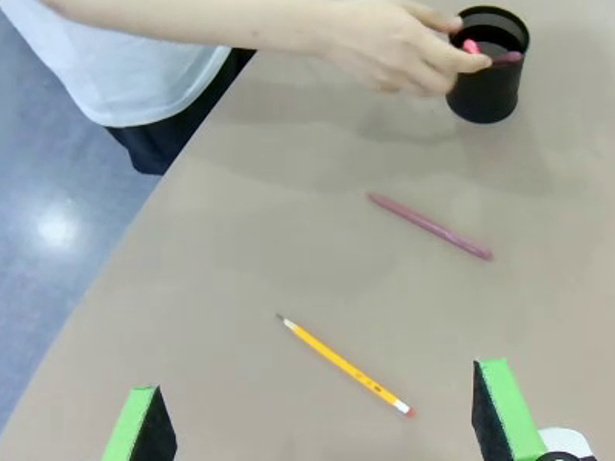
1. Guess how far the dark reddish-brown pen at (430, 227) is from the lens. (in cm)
54.8
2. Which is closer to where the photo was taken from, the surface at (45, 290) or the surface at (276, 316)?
surface at (276, 316)
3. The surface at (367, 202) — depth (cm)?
57.6
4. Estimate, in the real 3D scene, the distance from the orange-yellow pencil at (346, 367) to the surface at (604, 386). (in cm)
24.7
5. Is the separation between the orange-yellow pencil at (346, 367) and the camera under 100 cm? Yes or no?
yes
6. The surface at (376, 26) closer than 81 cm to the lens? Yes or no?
yes
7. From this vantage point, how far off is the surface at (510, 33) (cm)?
52.4
